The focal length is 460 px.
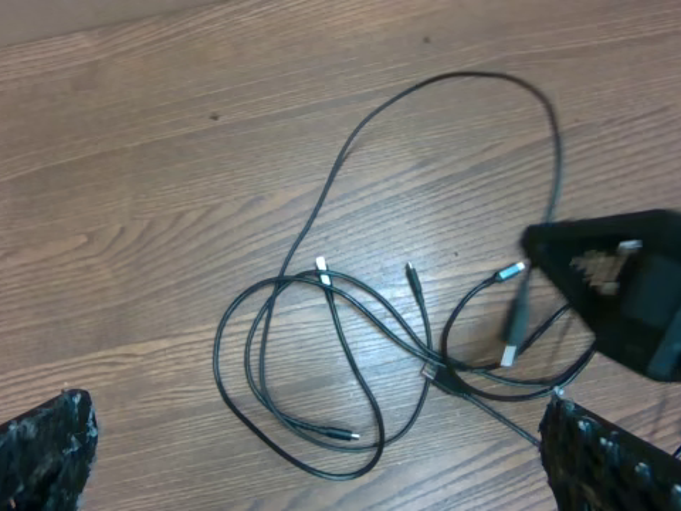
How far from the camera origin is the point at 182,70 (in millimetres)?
520

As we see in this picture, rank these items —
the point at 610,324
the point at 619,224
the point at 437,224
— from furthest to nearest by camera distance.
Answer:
1. the point at 437,224
2. the point at 619,224
3. the point at 610,324

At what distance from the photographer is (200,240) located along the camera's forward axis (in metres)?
0.467

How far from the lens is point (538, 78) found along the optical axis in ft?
1.704

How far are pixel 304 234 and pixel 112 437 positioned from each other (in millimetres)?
262

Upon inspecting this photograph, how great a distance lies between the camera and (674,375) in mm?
175

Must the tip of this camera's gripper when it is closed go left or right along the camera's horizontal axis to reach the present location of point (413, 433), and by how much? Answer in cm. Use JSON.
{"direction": "right", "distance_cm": 7.0}

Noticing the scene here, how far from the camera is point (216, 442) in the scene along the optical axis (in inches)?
16.42

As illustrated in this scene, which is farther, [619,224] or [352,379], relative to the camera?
[352,379]

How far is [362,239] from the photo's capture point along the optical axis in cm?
46.9

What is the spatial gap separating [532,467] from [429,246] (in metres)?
0.222

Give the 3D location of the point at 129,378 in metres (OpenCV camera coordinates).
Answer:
(-0.201, 0.117, 0.431)

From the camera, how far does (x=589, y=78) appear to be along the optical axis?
1.704ft

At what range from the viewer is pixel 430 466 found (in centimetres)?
41.4

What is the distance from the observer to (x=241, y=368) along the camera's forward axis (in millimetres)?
434

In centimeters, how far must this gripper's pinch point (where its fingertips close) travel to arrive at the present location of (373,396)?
34.8

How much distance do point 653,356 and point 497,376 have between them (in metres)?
0.267

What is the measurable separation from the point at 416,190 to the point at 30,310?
0.408 metres

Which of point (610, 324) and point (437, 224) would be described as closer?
point (610, 324)

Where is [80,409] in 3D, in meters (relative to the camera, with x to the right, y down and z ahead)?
(-0.051, 0.030, 0.087)

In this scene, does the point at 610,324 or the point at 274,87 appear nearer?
the point at 610,324

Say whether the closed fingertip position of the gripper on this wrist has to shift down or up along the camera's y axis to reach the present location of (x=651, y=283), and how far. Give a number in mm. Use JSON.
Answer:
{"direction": "up", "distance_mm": 23}

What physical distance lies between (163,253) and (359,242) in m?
0.199

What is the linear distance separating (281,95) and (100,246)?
0.826 ft

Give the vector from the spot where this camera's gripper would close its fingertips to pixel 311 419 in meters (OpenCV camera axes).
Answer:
(-0.023, 0.117, 0.328)

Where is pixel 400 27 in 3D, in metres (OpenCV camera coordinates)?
(0.070, -0.264, 0.536)

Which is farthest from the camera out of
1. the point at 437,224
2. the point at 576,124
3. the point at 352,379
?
the point at 576,124
